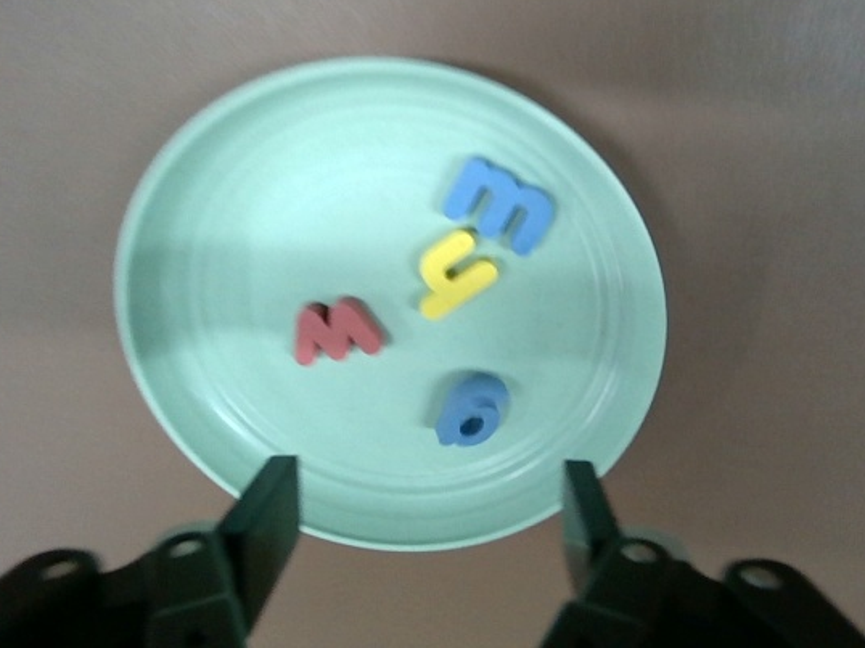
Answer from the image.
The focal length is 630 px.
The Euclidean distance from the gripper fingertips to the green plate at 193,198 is 14.0 cm.
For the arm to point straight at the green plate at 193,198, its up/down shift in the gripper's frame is 8.2 cm up.
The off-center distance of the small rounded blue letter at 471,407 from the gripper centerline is 1.1 cm right.
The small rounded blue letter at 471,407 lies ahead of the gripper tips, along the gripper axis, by 9.0 cm.
